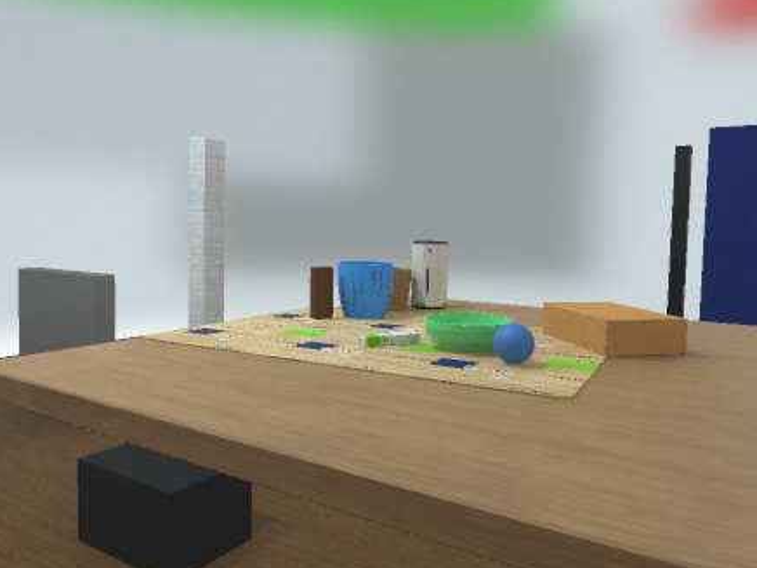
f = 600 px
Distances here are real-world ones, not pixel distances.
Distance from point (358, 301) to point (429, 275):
197 millimeters
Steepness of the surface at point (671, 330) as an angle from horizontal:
90°
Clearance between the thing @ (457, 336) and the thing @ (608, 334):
90 millimeters
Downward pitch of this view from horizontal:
5°
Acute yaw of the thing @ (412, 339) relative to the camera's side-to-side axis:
28°
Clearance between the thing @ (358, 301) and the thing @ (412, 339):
174 millimeters
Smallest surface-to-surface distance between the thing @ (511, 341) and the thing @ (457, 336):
18 millimeters
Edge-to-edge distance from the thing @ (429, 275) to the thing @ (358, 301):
110 millimeters
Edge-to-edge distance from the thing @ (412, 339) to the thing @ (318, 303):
206 millimeters
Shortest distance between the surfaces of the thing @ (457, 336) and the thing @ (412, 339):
12 millimeters
